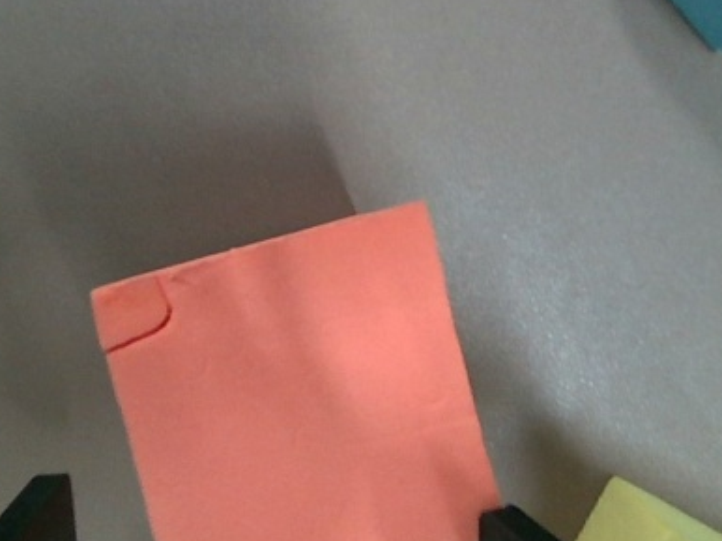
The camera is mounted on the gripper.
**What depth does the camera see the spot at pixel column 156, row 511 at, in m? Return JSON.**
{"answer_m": 0.124}

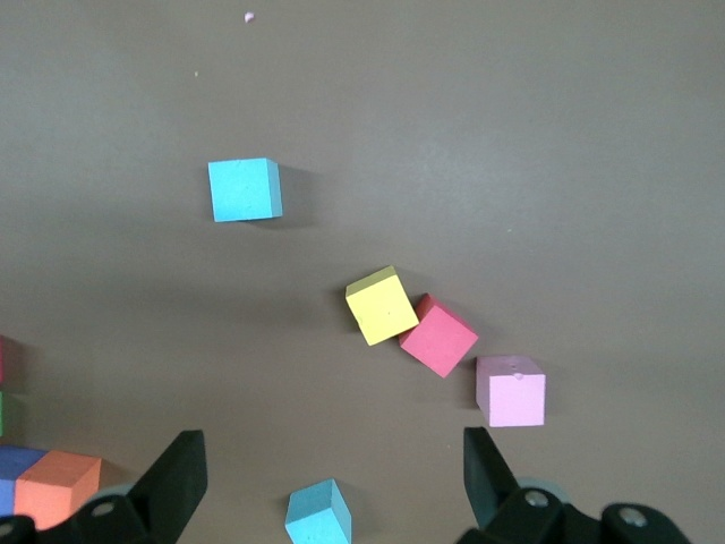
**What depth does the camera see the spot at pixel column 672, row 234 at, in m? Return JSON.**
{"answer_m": 0.503}

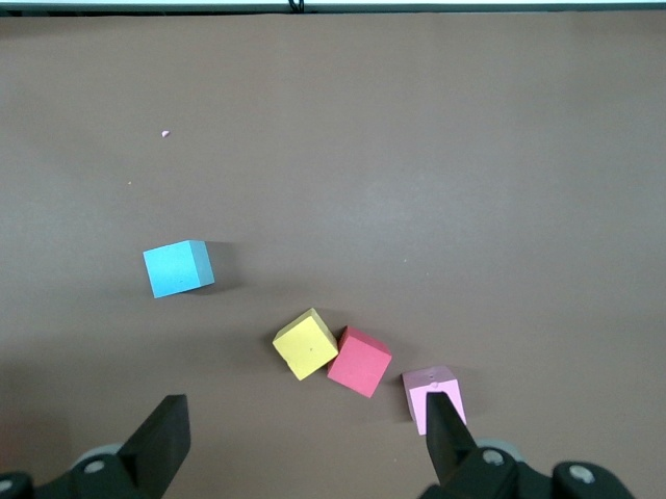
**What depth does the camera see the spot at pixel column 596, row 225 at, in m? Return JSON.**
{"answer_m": 0.547}

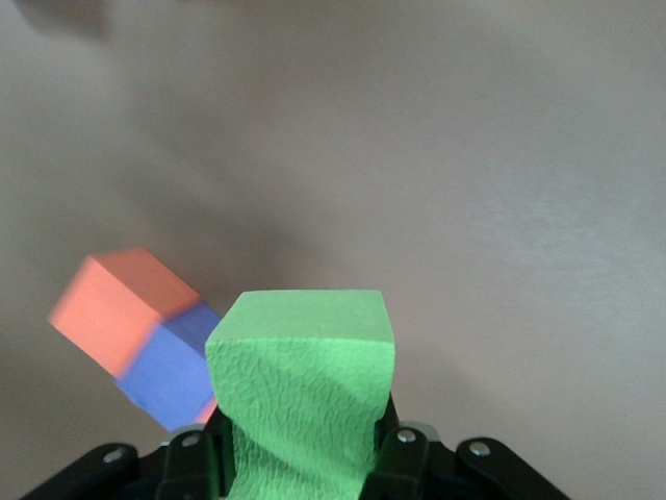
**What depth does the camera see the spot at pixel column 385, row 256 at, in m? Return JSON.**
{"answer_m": 0.295}

